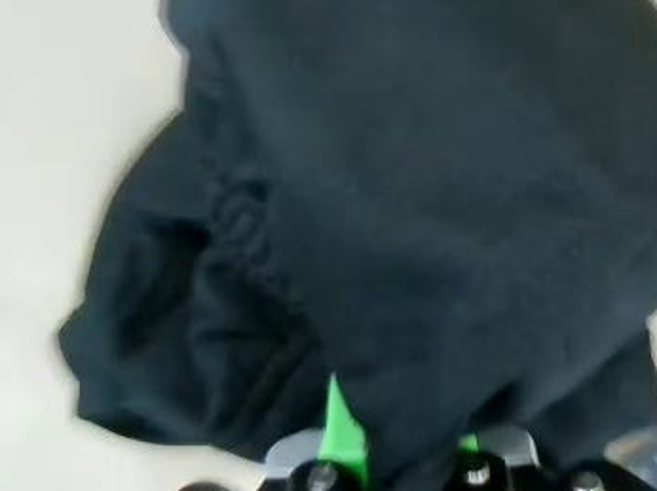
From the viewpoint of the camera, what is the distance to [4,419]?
35.1 cm

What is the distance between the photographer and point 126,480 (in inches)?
13.95

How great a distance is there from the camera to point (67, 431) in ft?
1.132

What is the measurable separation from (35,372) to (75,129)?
135 mm

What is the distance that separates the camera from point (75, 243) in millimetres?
292

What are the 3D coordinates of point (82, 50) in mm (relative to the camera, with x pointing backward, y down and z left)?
(-254, -75, 99)

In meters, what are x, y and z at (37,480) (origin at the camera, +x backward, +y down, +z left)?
(-0.369, 0.138, 0.176)

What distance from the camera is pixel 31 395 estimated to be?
1.111 feet

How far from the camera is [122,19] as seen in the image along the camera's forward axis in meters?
0.246

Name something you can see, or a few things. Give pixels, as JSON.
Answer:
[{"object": "bottoms", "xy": [437, 124]}]

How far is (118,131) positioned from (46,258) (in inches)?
2.95

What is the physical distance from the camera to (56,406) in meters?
0.338

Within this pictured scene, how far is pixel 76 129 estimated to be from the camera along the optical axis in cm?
26.9
